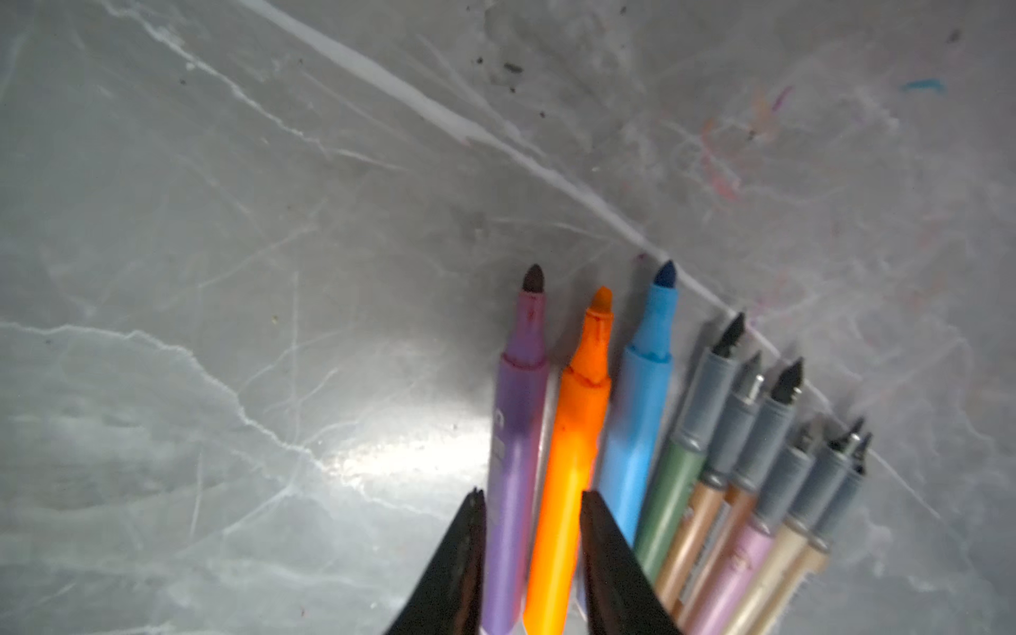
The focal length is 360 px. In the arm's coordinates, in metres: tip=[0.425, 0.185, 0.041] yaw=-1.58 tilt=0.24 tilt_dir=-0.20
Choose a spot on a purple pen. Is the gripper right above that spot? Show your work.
Purple pen: pixel (519, 440)
Going straight down, the gripper lands at: (525, 473)
Error right in the image ≈ -0.001 m
Error up in the image ≈ 0.011 m
Image right, in the arm's axes = (cos(yaw), sin(yaw)) = (cos(-1.58), sin(-1.58)) = (-0.009, -1.000)
Image up, in the arm's axes = (-sin(yaw), cos(yaw)) = (1.000, -0.009)
Move = error right × image right + error up × image up = -0.001 × (-0.009, -1.000) + 0.011 × (1.000, -0.009) = (0.011, 0.001) m
Target = tip + move = (0.425, 0.185) + (0.011, 0.001) = (0.436, 0.186) m
Length of the move = √(0.011² + 0.001²) = 0.011 m
Lined up (within 0.02 m)? 0.011 < 0.02, so yes
